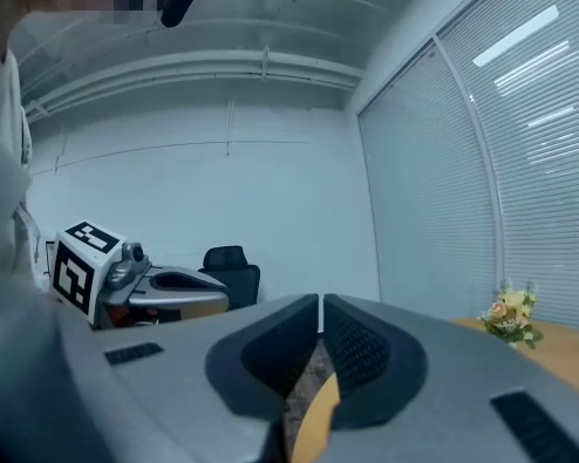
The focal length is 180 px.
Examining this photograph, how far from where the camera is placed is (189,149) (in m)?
1.571

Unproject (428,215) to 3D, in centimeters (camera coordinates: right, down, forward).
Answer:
(89.9, -8.5, 93.3)

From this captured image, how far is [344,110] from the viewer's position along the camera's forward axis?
1.737 metres

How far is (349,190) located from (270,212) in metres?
0.863

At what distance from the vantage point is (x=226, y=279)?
4.502 ft

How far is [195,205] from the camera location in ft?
5.224

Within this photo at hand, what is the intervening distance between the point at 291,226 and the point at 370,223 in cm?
77.8

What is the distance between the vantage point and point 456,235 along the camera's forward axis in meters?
0.745

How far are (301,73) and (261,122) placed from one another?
645mm

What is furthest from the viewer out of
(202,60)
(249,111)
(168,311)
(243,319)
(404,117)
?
(249,111)

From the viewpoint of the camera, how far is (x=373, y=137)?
135.1 centimetres

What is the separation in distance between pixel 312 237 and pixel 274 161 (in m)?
0.843

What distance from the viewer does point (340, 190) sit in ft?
5.730

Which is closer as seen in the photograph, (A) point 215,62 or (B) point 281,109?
(A) point 215,62

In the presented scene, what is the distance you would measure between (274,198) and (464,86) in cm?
166.7

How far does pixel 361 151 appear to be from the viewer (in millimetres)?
1552

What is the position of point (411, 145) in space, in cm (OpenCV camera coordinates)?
(84.5, -58.8, 95.3)

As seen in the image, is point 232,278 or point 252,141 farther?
point 252,141

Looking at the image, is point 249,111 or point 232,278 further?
point 249,111

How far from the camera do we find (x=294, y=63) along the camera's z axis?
3.828 ft

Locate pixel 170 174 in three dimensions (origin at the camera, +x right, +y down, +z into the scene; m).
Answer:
(-1.181, -0.520, 1.554)

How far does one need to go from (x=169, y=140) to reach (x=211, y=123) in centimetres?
46.9

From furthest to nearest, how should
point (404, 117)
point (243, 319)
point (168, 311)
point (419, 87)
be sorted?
point (404, 117), point (419, 87), point (168, 311), point (243, 319)
